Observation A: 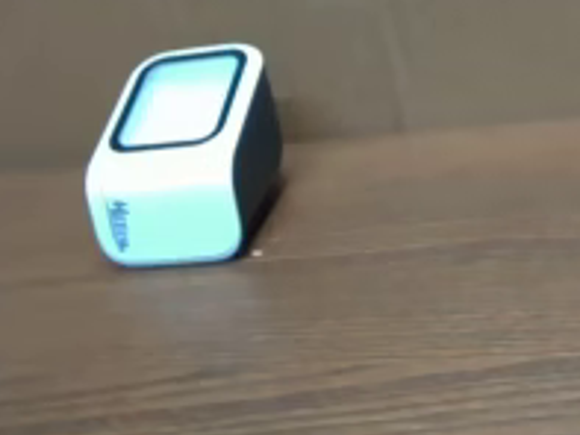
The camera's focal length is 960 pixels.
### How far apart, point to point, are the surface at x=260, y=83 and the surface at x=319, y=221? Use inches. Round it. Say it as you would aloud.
Four inches

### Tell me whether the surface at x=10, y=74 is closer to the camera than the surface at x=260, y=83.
No

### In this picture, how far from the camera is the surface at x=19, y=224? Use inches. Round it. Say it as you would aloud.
Twenty-six inches

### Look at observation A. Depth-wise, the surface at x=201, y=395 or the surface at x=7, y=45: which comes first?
The surface at x=201, y=395

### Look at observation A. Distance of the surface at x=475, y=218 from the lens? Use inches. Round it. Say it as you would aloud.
Twenty-one inches

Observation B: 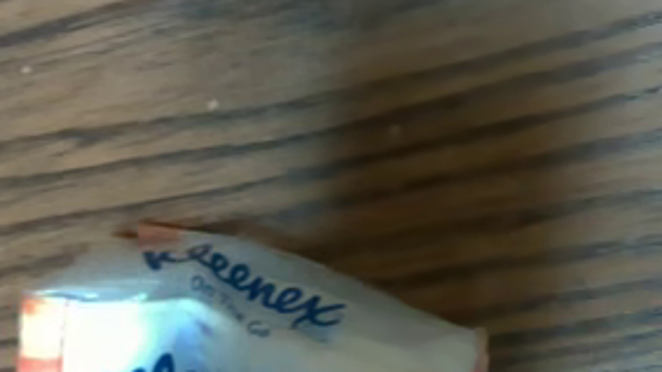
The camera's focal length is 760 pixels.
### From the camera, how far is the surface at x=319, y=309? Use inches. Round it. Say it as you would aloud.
Four inches

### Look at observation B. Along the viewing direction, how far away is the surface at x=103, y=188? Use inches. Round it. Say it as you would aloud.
Four inches

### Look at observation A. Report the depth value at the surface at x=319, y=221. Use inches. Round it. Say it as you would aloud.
Twenty-two inches

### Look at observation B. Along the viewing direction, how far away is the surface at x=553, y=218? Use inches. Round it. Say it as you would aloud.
Four inches

